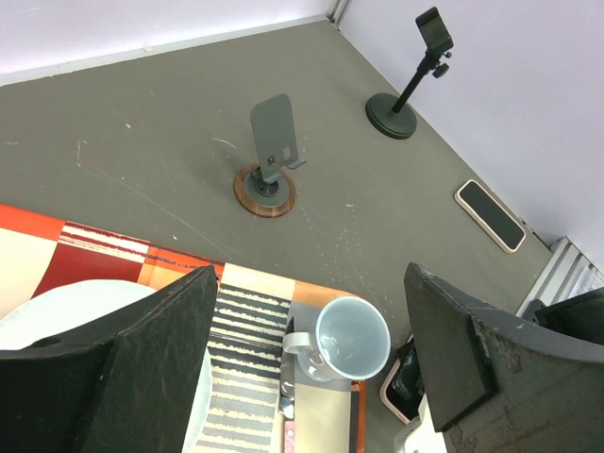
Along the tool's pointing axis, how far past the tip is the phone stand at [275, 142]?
30.6 cm
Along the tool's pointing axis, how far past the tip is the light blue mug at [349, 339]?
9.8 cm
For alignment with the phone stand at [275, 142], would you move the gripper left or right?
left
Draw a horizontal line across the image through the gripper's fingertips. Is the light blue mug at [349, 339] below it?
yes
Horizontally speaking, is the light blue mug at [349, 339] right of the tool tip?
yes
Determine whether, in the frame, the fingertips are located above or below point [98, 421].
above
